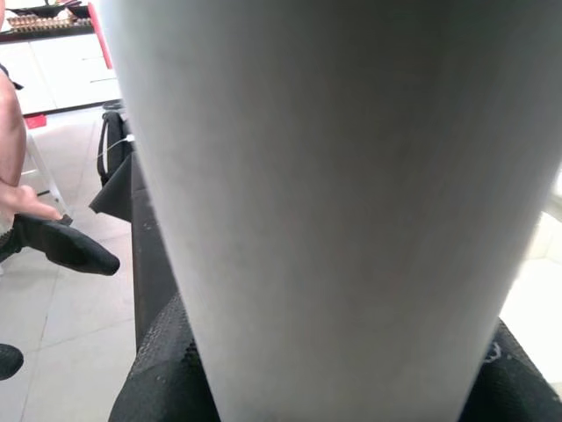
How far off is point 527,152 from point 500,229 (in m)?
0.01

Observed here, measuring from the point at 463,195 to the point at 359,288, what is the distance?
0.02 metres

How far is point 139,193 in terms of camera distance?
0.44m

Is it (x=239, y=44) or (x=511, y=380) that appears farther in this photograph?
(x=511, y=380)

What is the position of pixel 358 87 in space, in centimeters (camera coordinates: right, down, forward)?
(0.8, -1.3, 3.7)

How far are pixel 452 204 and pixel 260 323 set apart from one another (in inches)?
1.26

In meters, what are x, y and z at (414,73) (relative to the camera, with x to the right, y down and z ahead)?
(0.014, -0.014, 0.037)

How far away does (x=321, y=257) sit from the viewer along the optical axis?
4.7 cm

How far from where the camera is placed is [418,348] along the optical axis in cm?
5.5

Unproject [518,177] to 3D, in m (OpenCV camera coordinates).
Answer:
(0.030, -0.004, 0.044)

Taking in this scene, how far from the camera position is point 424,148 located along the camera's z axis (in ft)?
0.13

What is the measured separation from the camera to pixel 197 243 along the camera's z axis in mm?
52

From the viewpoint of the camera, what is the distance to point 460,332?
2.21 inches

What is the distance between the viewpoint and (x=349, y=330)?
0.174ft

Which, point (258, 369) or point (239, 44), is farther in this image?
point (258, 369)

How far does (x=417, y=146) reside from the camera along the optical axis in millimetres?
40

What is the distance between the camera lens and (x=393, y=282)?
0.05 metres

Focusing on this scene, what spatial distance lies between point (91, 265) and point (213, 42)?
230 mm

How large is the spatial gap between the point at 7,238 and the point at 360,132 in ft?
0.93
